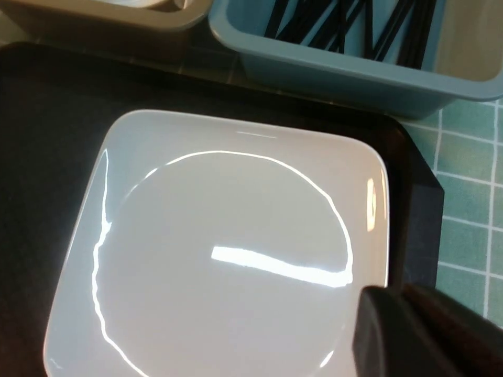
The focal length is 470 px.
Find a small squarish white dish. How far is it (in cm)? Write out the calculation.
Pixel: (229, 250)
Endpoints: (70, 243), (387, 243)
Apparent size = 387 − 70 = 317 px
Actual size ≈ 24.6 cm
Depth = focal length × actual size ÷ apparent size = 470 × 24.6 ÷ 317 = 36.5 cm
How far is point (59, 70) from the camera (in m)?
0.44
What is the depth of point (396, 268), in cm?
35.6
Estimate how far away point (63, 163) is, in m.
0.41
